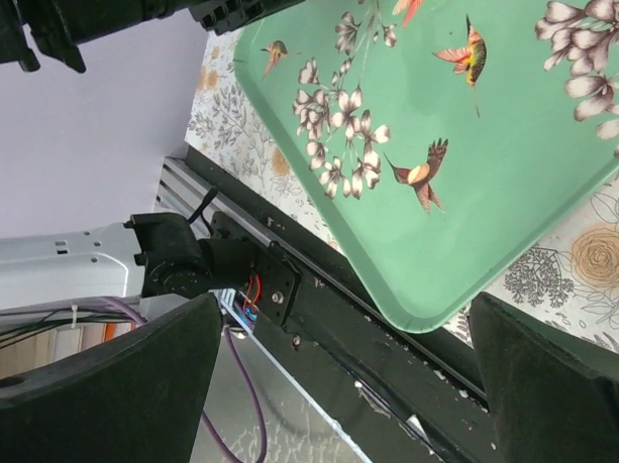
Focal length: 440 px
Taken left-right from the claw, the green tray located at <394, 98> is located 4.4 centimetres right.
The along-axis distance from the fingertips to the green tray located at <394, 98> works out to 27.9 centimetres.
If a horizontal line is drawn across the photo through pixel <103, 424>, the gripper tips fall above it.
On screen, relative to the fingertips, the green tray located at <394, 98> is higher.
